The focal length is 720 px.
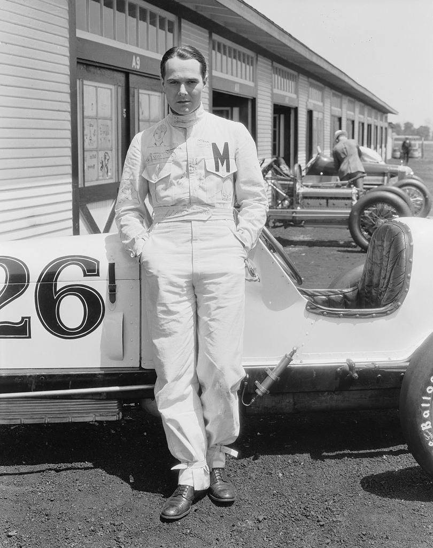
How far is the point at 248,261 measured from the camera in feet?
10.8

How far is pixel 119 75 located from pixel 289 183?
3.88 meters

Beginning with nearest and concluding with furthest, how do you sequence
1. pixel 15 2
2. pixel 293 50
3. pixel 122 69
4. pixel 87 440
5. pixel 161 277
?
pixel 161 277, pixel 87 440, pixel 15 2, pixel 122 69, pixel 293 50

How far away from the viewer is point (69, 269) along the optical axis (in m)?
3.32

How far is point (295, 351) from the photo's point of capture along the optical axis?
345 centimetres

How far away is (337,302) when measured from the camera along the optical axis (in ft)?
14.1

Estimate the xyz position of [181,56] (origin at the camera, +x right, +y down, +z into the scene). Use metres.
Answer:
(-0.15, -0.96, 3.17)

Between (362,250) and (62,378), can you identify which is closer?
(62,378)

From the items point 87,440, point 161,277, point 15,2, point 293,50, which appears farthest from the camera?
point 293,50

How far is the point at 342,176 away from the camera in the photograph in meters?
13.1

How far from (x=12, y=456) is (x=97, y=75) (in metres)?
6.43

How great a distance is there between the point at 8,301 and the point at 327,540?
174 cm

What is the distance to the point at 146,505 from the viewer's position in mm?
3105

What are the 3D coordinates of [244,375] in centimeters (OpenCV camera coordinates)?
(12, 45, 320)

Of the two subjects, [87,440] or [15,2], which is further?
[15,2]

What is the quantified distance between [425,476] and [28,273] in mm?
2104

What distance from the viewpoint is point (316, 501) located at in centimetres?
315

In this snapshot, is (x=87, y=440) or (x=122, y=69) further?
(x=122, y=69)

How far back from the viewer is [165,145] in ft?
10.8

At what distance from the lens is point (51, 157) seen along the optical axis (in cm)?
789

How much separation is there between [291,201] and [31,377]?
9.44 meters

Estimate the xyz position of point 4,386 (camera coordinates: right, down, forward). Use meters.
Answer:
(-0.97, 0.51, 3.28)

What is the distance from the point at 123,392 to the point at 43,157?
16.4 feet
